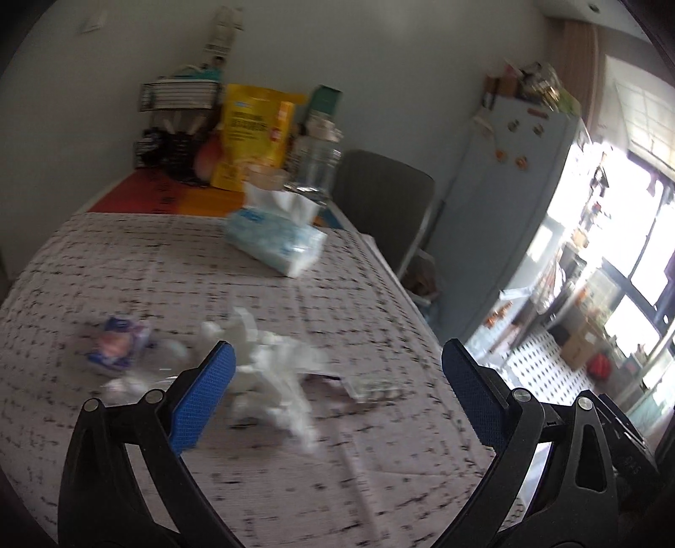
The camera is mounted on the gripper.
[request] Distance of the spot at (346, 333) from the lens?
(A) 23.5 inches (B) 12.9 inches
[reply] B
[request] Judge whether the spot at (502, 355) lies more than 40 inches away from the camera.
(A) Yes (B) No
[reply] A
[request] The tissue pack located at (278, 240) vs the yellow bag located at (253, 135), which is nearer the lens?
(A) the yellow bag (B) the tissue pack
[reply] B
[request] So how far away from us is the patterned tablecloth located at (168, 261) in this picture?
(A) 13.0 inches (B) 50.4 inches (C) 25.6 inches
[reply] A
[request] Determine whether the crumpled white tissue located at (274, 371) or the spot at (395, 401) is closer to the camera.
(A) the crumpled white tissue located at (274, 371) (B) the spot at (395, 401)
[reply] A
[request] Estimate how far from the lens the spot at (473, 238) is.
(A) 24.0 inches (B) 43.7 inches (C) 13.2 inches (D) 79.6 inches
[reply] B
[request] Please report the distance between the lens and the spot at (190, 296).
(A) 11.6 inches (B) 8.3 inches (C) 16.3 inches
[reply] A
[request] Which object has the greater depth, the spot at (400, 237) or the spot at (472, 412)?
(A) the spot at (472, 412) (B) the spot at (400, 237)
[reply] B
